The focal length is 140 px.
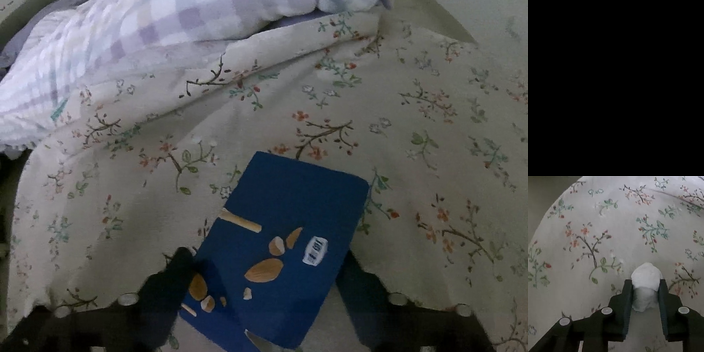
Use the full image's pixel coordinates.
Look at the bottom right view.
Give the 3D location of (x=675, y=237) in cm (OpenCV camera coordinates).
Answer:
(7.5, -3.3, 16.6)

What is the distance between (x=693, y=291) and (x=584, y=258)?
0.120 m

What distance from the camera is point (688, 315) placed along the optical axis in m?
0.069

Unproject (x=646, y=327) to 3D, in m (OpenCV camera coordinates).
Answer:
(0.024, 0.056, 0.114)

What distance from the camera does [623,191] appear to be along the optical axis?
192 mm

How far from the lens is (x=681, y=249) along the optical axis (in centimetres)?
15.8

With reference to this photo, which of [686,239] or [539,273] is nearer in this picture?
[539,273]

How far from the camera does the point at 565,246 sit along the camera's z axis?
142 millimetres

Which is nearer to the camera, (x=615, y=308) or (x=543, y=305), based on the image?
(x=615, y=308)

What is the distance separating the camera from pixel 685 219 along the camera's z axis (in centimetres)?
18.5

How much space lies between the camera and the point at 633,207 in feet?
0.586

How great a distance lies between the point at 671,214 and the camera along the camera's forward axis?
0.185 meters

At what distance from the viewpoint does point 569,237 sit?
0.148 meters

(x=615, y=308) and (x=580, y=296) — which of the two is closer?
(x=615, y=308)

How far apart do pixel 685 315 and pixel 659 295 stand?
34mm

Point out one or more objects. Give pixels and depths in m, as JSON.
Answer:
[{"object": "crumpled white tissue wad", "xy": [646, 280], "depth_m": 0.111}, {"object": "floral bedspread", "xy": [614, 222], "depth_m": 0.163}]

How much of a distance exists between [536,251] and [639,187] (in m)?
0.176

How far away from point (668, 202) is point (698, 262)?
10.9 cm
